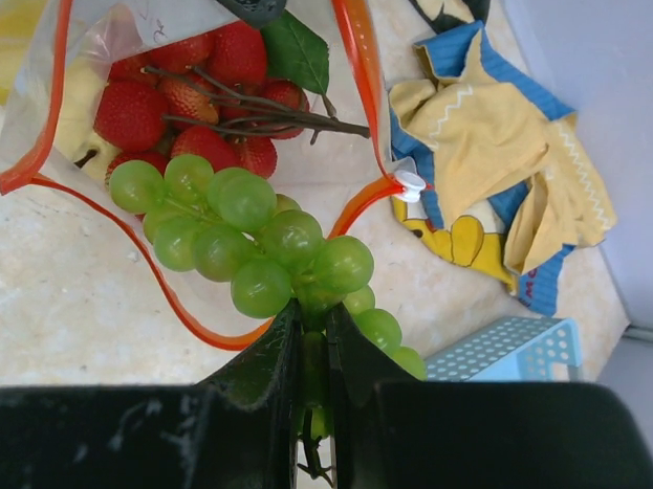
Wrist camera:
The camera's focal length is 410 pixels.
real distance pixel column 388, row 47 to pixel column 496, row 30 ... 18.7 cm
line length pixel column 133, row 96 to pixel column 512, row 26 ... 53.1 cm
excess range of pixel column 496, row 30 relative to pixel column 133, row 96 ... 30.9 cm
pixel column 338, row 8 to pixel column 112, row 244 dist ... 25.5 cm
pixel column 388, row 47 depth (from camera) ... 43.6 cm
